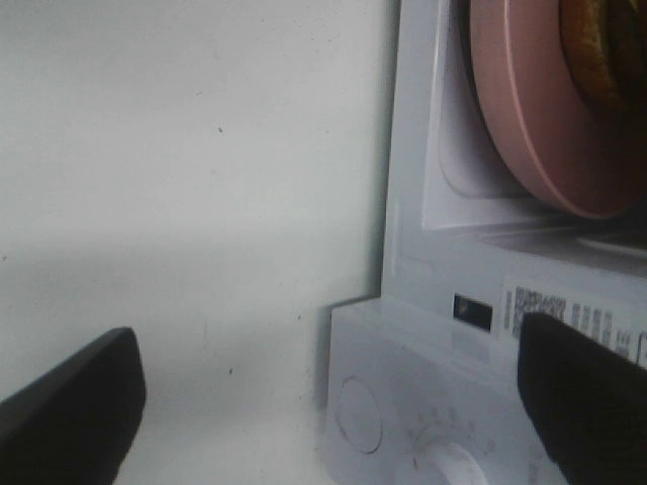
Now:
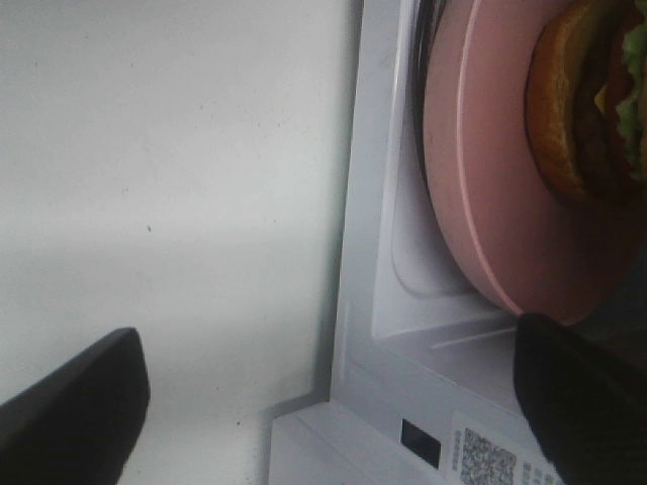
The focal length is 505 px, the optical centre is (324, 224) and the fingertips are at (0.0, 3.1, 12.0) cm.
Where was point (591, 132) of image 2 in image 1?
[625, 32]
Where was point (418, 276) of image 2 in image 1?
[463, 177]
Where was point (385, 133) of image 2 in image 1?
[432, 37]
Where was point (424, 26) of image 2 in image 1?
out of view
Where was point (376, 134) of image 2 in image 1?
[423, 40]
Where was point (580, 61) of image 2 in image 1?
out of view
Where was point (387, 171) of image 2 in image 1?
[434, 72]
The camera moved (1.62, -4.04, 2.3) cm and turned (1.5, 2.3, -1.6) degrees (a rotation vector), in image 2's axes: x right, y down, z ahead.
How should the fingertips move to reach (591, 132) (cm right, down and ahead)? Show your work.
Match in image 1: (625, 32)
Lens distortion: small
With the camera's turn undone = (625, 32) rotated by (-1.5, -2.3, 1.6) degrees = (600, 59)
Parallax in y = 59 − 132 = -73 px
Pixels from centre = 59 − 224 = -165 px
Depth = (focal length × move down − pixels from centre × move ahead) / parallax = (505 × (-4.04) − (-165) × 2.3) / (-73) = (-2040.2 − (-379.5)) / (-73) = -1660.7 / (-73) = 22.7 cm
Right of the camera = (x − centre x) × depth / focal length = (591 − 324) × 22.7 / 505 = 12.0 cm
Down from the camera = (y − centre y) × depth / focal length = (132 − 224) × 22.7 / 505 = -4.1 cm
From the fingertips = (right, down, depth) − fingertips = (12.0, -4.1, 22.7) − (0.0, 3.1, 12.0) = (12.0, -7.2, 10.7) cm
Between the fingers? no
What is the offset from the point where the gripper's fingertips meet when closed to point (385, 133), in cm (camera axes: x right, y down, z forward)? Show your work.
Match in image 1: (432, 37)
Lens distortion: small
With the camera's turn undone = (432, 37) rotated by (-1.5, -2.3, 1.6) degrees = (415, 56)
Parallax in y = 56 − 133 = -77 px
Pixels from centre = 56 − 224 = -168 px
Depth = (focal length × move down − pixels from centre × move ahead) / parallax = (505 × (-4.04) − (-168) × 2.3) / (-77) = (-2040.2 − (-386.4)) / (-77) = -1653.8 / (-77) = 21.5 cm
Right of the camera = (x − centre x) × depth / focal length = (385 − 324) × 21.5 / 505 = 2.6 cm
Down from the camera = (y − centre y) × depth / focal length = (133 − 224) × 21.5 / 505 = -3.9 cm
From the fingertips = (right, down, depth) − fingertips = (2.6, -3.9, 21.5) − (0.0, 3.1, 12.0) = (2.6, -7.0, 9.5) cm
Between the fingers? no
